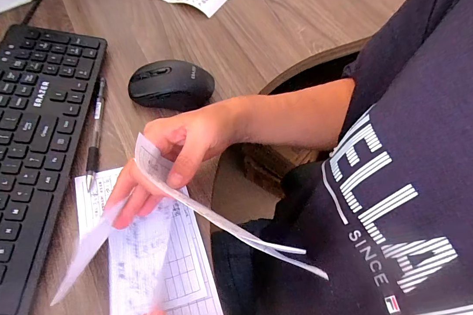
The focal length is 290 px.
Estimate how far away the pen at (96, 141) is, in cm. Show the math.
Edge pixels: (101, 77), (89, 192)
Actual size across the line of sight ≈ 13.4 cm
Size in pixels = √((101 − 89)² + (192 − 77)²) = 116 px
Depth = focal length × actual size / size in pixels = 290 × 13.4 / 116 = 33.5 cm
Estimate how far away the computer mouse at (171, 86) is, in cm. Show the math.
Edge pixels: (129, 79), (214, 91)
Actual size across the line of sight ≈ 10.3 cm
Size in pixels = √((214 − 129)² + (91 − 79)²) = 86 px
Depth = focal length × actual size / size in pixels = 290 × 10.3 / 86 = 34.7 cm
